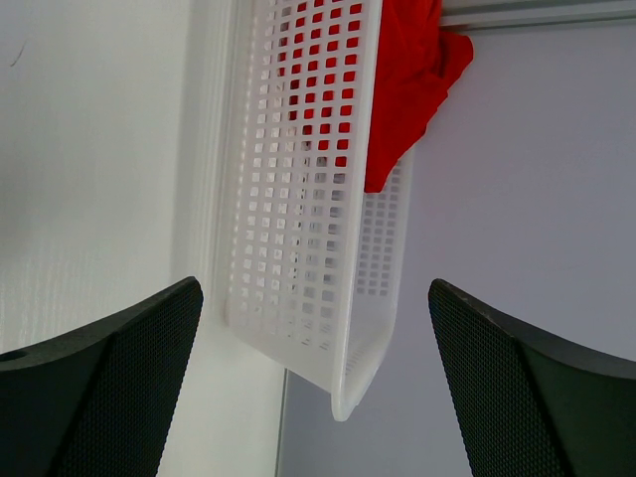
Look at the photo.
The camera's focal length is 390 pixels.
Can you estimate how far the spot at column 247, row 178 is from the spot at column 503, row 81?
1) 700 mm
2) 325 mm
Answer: 2
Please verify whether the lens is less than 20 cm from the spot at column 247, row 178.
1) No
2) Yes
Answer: 1
